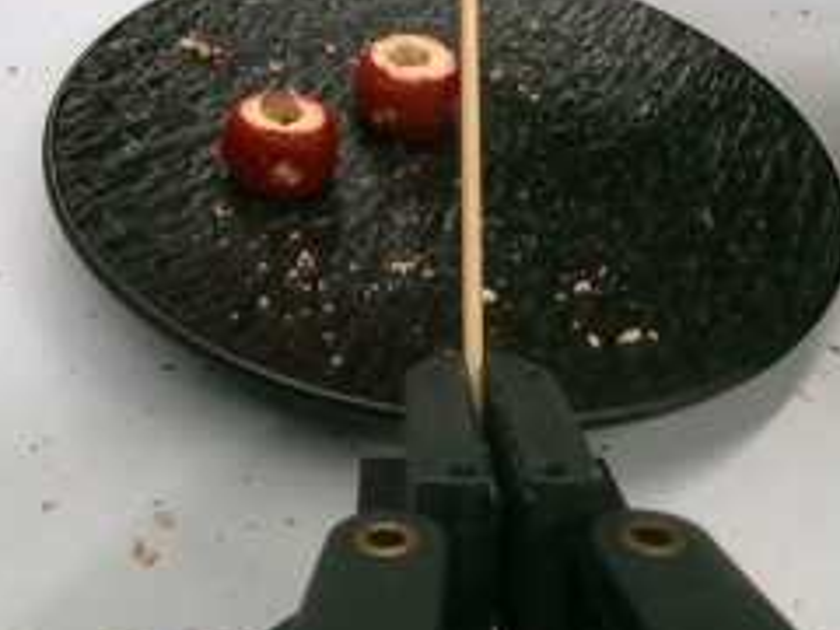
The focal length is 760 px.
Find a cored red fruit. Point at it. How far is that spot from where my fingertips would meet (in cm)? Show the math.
Where the fingertips would meet: pixel (457, 425), depth ≈ 11.4 cm
Cored red fruit: pixel (281, 138), depth ≈ 18.5 cm
Forward = object depth - fingertip depth = 18.5 - 11.4 = 7.1 cm
Right of the fingertips ≈ -3.7 cm
Down from the fingertips ≈ -6.5 cm
Straight-line distance = √(forward² + right² + down²) = √(7.1² + (-3.7)² + (-6.5)²) = 10.3 cm
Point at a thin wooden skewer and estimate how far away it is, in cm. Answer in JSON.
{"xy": [477, 358], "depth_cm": 10.1}
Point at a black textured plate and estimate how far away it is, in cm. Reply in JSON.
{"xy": [666, 243], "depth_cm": 19.6}
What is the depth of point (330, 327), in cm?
16.1
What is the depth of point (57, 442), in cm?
15.6
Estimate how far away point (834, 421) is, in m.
0.177
